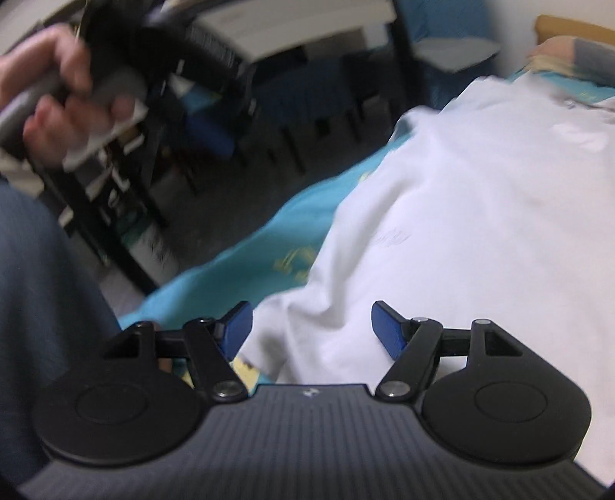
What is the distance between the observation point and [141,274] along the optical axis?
0.72 meters

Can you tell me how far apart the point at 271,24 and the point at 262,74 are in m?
0.54

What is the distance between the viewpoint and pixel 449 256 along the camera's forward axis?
0.21 meters

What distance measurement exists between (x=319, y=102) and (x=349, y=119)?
0.612ft

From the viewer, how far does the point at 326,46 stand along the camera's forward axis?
4.324 ft

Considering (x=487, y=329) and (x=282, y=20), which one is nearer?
(x=487, y=329)

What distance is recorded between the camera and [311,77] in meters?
1.04

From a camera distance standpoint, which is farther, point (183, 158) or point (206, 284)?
point (183, 158)

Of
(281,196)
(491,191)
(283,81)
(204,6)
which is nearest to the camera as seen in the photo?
(491,191)

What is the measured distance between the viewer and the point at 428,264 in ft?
0.69

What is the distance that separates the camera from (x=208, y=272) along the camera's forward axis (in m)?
0.30

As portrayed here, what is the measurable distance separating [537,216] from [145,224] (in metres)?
1.11

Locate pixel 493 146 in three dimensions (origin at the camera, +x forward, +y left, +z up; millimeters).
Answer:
(304, -236, 121)

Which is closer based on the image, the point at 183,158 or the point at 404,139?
the point at 404,139

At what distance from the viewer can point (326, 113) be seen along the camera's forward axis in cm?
115.8

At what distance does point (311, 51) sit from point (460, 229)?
1.43 m

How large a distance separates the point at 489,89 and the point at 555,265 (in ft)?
1.33

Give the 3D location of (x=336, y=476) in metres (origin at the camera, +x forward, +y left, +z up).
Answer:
(0.034, -0.004, -0.038)

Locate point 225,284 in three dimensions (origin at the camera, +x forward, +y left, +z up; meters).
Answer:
(0.280, 0.089, -0.046)

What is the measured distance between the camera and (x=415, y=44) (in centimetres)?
88.1

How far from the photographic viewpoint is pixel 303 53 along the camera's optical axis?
1.21m

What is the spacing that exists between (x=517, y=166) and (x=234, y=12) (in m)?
0.63

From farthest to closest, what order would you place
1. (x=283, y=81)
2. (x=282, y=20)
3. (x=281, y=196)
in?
(x=281, y=196)
(x=283, y=81)
(x=282, y=20)
